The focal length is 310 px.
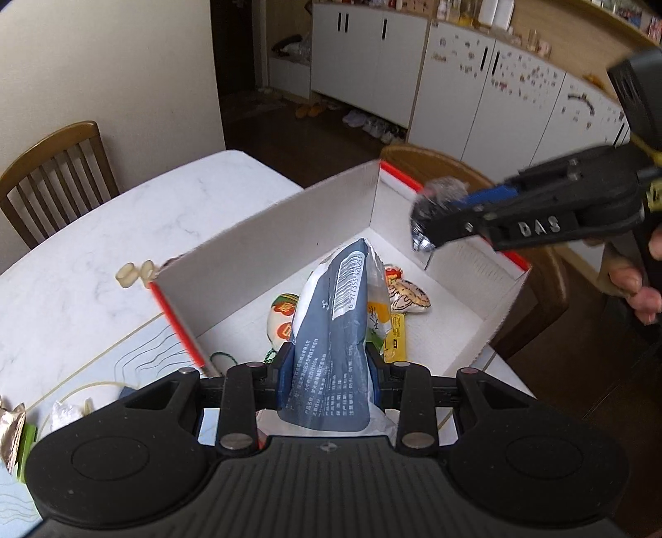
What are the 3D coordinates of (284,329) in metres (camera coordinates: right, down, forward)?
(-0.039, 0.049, 0.278)

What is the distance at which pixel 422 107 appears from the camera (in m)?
1.69

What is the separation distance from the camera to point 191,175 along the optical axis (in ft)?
1.62

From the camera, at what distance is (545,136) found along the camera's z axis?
3.941 ft

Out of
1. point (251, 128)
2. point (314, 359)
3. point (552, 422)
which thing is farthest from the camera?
point (251, 128)

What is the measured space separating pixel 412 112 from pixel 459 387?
2065mm

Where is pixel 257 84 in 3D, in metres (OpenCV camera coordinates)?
(-0.702, -1.905, 2.601)

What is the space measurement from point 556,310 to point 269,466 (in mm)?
480

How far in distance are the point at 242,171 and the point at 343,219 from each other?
24.0 cm

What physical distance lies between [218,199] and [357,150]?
5.786 feet

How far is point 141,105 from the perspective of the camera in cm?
87.3

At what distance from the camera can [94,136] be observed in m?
0.73

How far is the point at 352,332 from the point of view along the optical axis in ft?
0.40

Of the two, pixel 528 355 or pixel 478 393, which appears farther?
pixel 528 355

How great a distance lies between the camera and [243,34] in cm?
216.7

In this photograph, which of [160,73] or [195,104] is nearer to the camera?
[160,73]

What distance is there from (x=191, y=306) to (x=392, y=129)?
2.14m

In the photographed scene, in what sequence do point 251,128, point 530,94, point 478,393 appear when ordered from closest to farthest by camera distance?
point 478,393 → point 530,94 → point 251,128

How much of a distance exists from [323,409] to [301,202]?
22.7cm

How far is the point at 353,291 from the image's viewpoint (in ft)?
0.43

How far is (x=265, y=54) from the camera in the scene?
2346 mm

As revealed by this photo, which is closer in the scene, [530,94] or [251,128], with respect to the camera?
[530,94]

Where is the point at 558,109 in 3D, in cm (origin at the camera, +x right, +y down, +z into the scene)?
(115.6, -83.5, 105.8)
